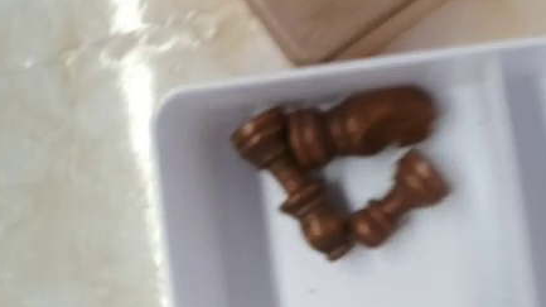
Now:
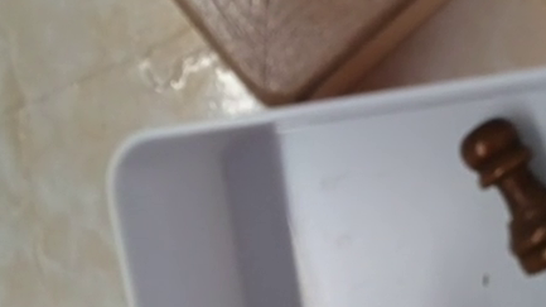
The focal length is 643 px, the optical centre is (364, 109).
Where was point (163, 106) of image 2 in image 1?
[199, 63]
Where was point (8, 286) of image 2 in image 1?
[36, 194]
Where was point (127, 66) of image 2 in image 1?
[174, 30]
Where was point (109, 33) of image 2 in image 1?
[162, 4]
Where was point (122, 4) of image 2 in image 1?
out of view
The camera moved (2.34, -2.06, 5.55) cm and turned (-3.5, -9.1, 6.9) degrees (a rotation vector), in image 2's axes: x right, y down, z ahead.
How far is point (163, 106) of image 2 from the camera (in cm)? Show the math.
In image 1: (199, 63)
Lens distortion: small
With the camera's turn undone = (199, 63) rotated by (3.5, 9.1, -6.9) degrees = (297, 39)
Parallax in x = 297 - 163 = 134 px
Pixels from centre = 297 - 364 = -67 px
Depth = (focal length * move right - pixels from centre * move ahead) / parallax = (643 * 2.34 - (-67) * 5.55) / 134 = (1504.62 - (-371.85)) / 134 = 1876.47 / 134 = 14.0 cm
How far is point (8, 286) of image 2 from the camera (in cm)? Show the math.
In image 1: (36, 194)
Lens distortion: too large to triangulate
Estimated depth ≈ 15.4 cm
